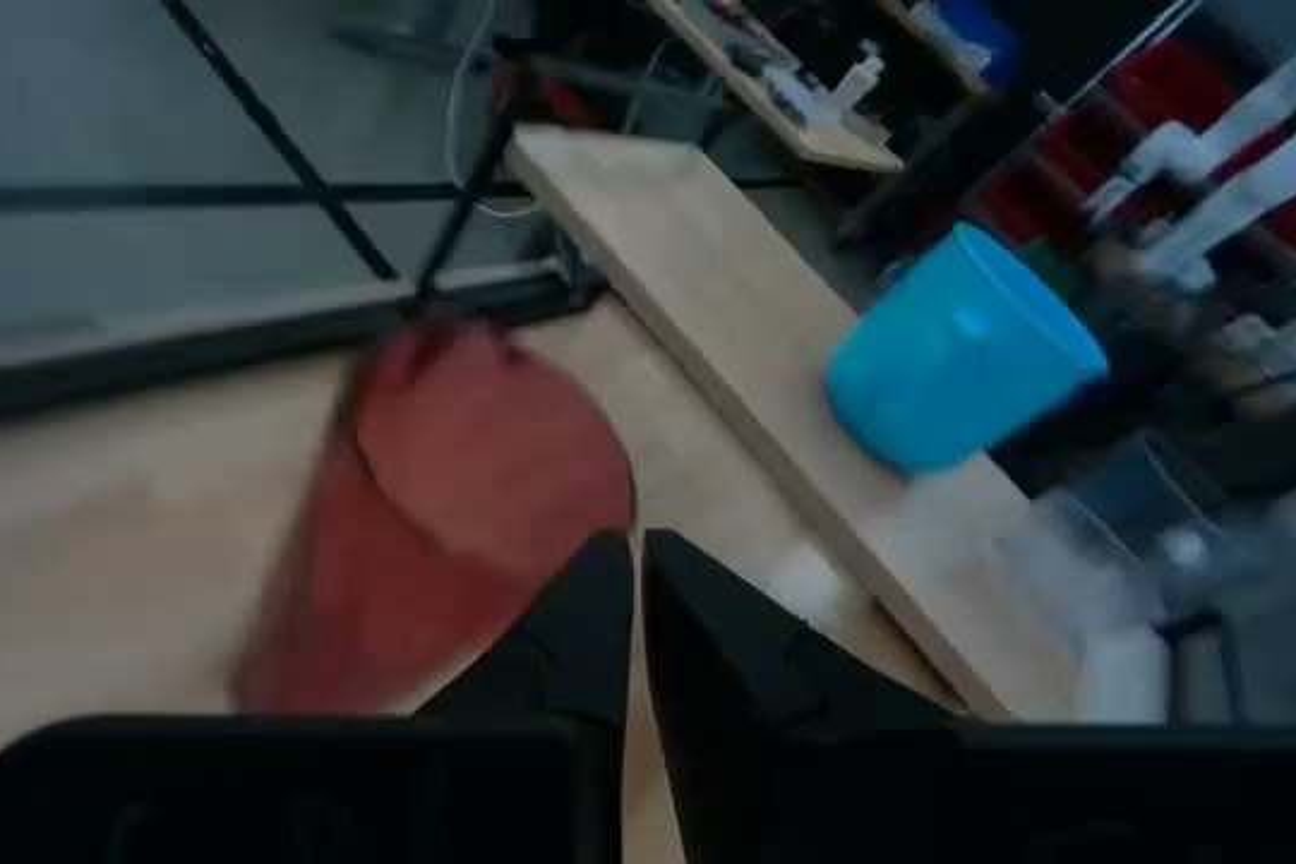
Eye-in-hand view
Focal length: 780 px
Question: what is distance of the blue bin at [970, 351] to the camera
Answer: 316 millimeters.

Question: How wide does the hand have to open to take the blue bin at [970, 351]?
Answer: 80 millimeters.

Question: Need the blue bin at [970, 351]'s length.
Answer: 116 millimeters.

